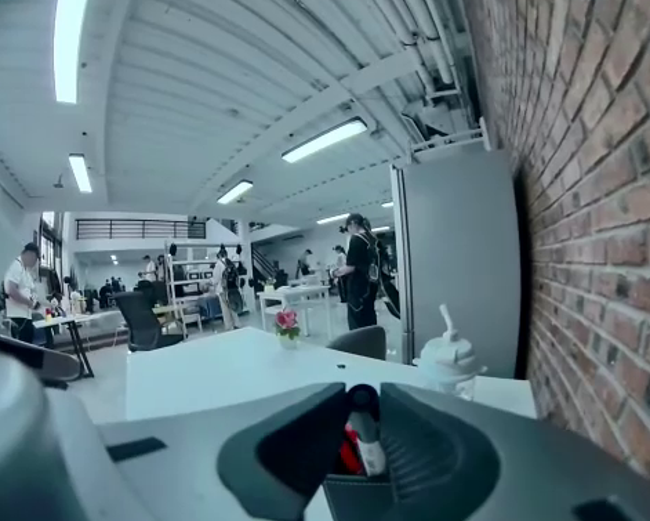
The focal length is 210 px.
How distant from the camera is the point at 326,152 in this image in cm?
332.6

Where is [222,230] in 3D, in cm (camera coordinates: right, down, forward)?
(-250.7, -75.2, 502.4)

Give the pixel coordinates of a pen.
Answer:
(366, 434)

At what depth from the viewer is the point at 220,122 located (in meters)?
2.331

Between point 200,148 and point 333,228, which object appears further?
point 333,228

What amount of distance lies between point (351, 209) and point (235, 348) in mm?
4347

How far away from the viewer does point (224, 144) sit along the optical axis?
280.9cm

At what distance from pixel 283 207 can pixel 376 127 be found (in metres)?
3.084

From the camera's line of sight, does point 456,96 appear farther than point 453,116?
No

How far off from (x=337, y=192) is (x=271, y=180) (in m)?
1.484

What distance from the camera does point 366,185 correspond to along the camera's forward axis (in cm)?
454.7

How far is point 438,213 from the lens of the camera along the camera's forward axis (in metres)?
0.846

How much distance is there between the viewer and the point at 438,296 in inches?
33.12

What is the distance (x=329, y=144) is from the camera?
2400 mm

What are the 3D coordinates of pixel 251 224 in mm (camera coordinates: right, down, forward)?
(-1762, -862, 5013)

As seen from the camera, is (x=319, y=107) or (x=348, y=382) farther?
(x=319, y=107)

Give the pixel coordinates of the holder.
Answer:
(359, 502)

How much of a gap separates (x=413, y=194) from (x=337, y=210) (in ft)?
12.883

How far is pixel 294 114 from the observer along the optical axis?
228.2 centimetres
